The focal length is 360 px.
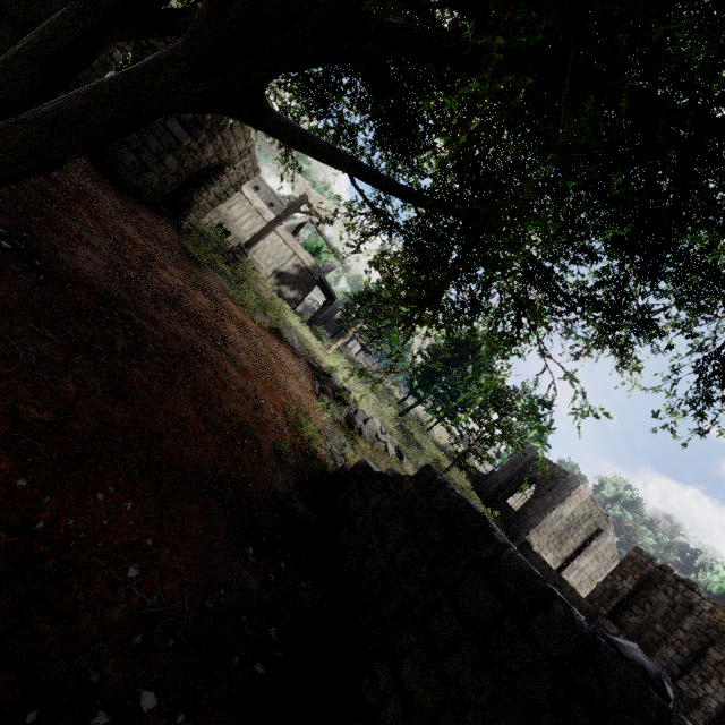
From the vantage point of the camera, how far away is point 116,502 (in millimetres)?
3535

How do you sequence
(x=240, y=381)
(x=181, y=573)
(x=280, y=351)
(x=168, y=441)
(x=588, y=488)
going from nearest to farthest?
(x=181, y=573) < (x=168, y=441) < (x=240, y=381) < (x=280, y=351) < (x=588, y=488)

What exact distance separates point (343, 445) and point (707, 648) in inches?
789

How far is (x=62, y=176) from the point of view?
8.16m

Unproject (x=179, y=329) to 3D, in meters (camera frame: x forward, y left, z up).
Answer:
(7.18, 3.62, 0.66)

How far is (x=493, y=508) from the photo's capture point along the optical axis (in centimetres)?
2878

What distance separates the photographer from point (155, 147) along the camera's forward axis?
35.6 ft

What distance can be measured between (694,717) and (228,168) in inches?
1154

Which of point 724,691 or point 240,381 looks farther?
point 724,691

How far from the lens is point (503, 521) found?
25375 mm

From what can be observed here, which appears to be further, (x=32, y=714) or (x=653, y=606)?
(x=653, y=606)

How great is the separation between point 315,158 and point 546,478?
99.6 feet

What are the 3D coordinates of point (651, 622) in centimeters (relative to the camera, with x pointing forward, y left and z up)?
(1839, -1468, -1319)

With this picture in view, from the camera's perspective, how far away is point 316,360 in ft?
53.9

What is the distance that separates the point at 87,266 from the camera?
20.5 ft

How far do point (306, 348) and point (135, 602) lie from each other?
13.0m

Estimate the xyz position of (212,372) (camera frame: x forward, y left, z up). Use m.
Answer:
(6.98, 2.89, -0.19)

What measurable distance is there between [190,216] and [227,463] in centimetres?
1395

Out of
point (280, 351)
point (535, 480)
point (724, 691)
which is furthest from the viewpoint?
point (535, 480)

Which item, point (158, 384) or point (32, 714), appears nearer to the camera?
point (32, 714)

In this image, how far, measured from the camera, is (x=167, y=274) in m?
9.25

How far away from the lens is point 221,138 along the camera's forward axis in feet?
40.4

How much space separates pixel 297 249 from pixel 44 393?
25900 mm
